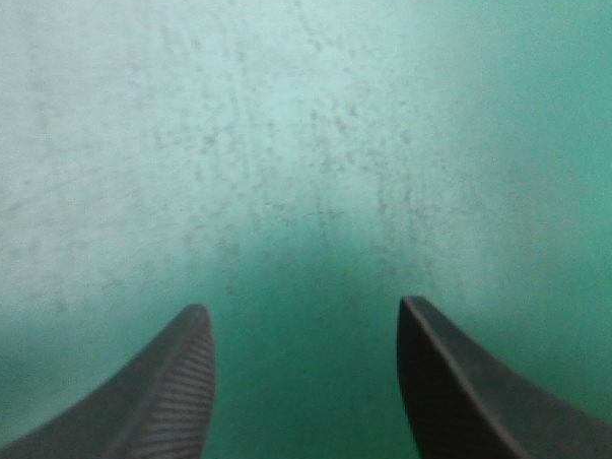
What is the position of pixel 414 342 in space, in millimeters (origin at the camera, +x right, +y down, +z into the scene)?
(22, 23, 105)

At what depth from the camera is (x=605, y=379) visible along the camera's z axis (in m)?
0.458

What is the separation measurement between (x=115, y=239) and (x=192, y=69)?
101 mm

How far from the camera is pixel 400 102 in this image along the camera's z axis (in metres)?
0.356

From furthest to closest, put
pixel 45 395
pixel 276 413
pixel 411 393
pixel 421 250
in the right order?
pixel 421 250
pixel 276 413
pixel 45 395
pixel 411 393

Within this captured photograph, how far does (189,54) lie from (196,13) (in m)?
0.026

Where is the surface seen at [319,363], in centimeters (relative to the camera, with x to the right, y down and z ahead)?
(0.7, 7.5, 28.6)

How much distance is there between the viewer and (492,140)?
0.412 meters

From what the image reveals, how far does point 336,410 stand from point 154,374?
22.0cm

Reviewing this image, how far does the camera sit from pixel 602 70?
0.541 metres

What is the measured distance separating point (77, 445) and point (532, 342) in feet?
1.308

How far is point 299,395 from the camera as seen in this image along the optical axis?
0.275 meters

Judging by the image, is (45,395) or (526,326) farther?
(526,326)

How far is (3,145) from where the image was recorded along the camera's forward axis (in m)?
0.212

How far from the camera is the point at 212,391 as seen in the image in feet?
0.388

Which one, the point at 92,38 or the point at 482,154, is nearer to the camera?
the point at 92,38

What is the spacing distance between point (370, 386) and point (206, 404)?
0.209 metres

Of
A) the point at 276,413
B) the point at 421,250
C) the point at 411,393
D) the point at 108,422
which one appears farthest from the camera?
the point at 421,250

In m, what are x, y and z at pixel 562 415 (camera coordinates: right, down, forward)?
(0.036, 0.026, 0.072)

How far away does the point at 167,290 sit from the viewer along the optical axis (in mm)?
242

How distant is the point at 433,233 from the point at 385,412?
0.125m

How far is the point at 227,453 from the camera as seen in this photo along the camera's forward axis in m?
0.247

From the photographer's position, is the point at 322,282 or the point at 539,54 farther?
the point at 539,54
